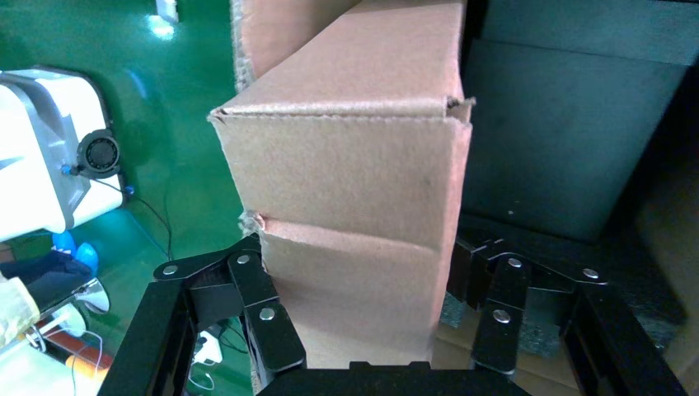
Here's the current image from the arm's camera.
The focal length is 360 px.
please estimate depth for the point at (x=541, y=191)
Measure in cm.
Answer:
~35.3 cm
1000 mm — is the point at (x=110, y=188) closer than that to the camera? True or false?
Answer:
False
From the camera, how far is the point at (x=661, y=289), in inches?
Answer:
~11.9 in
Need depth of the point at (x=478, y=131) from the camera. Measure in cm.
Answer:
~35.1 cm
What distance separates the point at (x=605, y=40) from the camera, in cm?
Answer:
~27.8 cm
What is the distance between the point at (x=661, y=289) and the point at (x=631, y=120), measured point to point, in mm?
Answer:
~146 mm
